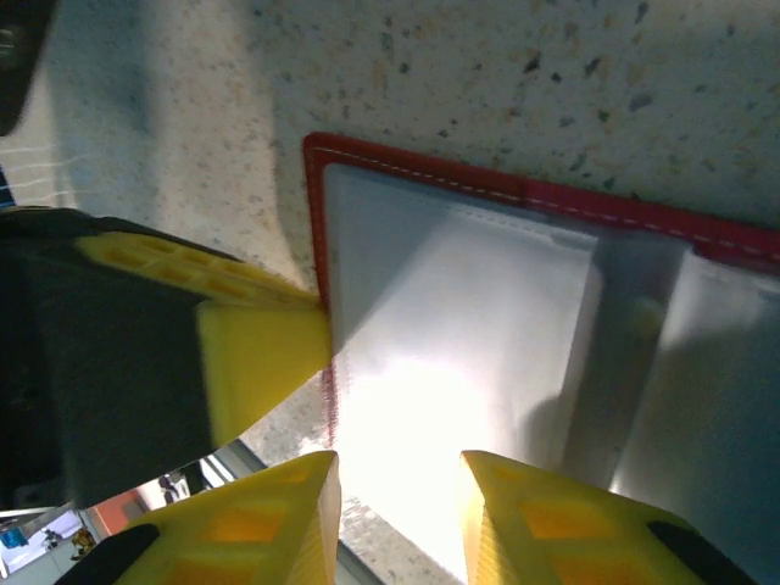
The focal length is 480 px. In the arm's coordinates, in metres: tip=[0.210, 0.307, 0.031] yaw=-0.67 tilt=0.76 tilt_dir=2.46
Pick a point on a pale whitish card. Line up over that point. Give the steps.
Pale whitish card: at (488, 330)
Going straight down, the gripper lands at: (456, 427)
Offset right in the picture ≈ 0.006 m
Offset up in the picture ≈ 0.026 m
Picture right, in the arm's axes = (cos(yaw), sin(yaw)) = (cos(-0.67), sin(-0.67)) = (0.784, -0.621)
Picture up, in the arm's axes = (-sin(yaw), cos(yaw)) = (0.621, 0.784)
Move = offset right · picture right + offset up · picture up = 0.006 · (0.784, -0.621) + 0.026 · (0.621, 0.784) = (0.021, 0.017) m
New position = tip + move = (0.210, 0.307) + (0.021, 0.017) = (0.231, 0.324) m
Distance to move = √(0.021² + 0.017²) = 0.027 m
Lined up to begin with (within 0.02 m)? 0.027 ≥ 0.02, so no
